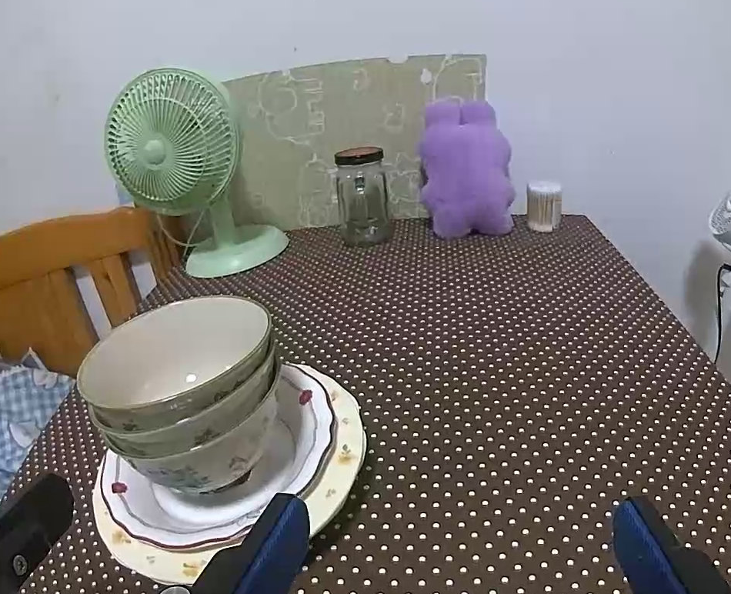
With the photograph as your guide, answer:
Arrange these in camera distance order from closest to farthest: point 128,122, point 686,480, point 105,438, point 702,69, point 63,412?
point 105,438 < point 686,480 < point 63,412 < point 128,122 < point 702,69

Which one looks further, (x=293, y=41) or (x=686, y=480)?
(x=293, y=41)

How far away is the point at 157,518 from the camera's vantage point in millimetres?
260

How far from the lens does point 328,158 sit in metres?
0.780

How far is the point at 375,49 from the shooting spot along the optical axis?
27.10 inches

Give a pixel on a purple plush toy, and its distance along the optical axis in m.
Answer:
[468, 172], 0.662 m

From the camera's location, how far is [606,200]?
0.759 metres

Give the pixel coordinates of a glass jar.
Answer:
(364, 195)

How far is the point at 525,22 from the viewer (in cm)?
63.9

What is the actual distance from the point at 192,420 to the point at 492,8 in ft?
2.350

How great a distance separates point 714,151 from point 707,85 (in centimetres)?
13.2

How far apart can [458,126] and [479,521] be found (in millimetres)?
584

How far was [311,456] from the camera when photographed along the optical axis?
11.05 inches

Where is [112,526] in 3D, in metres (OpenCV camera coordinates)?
(-0.171, 0.135, 0.249)

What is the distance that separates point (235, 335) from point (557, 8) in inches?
27.34

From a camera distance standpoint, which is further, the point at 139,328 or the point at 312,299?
the point at 312,299

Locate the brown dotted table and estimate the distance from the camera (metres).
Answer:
(502, 388), 0.383 metres

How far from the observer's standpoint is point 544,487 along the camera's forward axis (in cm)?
28.5

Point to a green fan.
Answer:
(179, 157)

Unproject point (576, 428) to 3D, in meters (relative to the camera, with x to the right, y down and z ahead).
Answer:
(0.160, 0.099, 0.326)

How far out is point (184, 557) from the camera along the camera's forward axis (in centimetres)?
22.4
